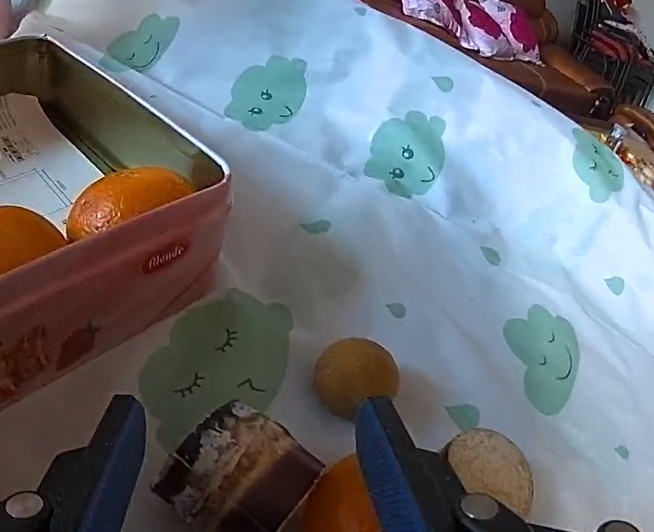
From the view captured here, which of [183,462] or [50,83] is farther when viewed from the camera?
[50,83]

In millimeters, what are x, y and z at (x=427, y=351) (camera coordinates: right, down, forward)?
(40, 33, 195)

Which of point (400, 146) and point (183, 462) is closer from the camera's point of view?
point (183, 462)

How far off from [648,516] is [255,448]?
18.1 cm

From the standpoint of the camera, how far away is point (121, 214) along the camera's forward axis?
0.474ft

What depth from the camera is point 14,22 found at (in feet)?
0.991

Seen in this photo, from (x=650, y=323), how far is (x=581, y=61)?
4.015 metres

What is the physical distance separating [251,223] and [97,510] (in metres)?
0.160

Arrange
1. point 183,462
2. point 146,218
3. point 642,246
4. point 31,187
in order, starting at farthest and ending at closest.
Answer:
1. point 642,246
2. point 31,187
3. point 146,218
4. point 183,462

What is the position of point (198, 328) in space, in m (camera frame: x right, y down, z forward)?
(-0.044, 0.022, 0.169)

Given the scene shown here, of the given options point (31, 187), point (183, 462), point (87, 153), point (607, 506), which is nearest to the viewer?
point (183, 462)

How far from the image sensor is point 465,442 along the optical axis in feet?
0.447

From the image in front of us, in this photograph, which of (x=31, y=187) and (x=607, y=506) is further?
(x=31, y=187)

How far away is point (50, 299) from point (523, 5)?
3605mm

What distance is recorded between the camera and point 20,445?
0.118 meters

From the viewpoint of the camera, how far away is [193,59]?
11.87 inches

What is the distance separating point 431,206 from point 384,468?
0.202 m

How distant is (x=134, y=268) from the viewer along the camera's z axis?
0.452ft

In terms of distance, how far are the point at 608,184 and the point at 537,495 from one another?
0.653ft

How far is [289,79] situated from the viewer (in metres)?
0.305

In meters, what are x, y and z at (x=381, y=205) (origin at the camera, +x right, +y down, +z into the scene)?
(0.028, -0.031, 0.257)

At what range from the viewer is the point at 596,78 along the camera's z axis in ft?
10.024

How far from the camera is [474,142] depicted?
291mm
